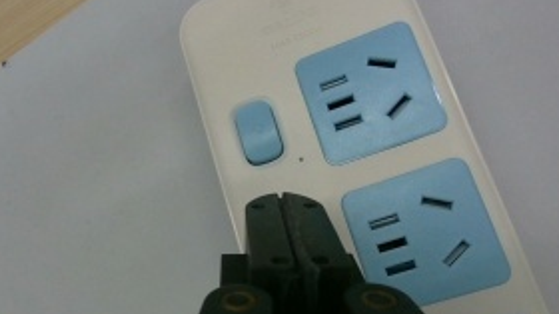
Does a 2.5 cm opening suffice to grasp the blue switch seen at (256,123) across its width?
Yes.
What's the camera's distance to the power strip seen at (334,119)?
12.3 cm.
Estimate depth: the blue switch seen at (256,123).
12.7 cm.
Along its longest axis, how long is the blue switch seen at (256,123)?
1.9 cm.
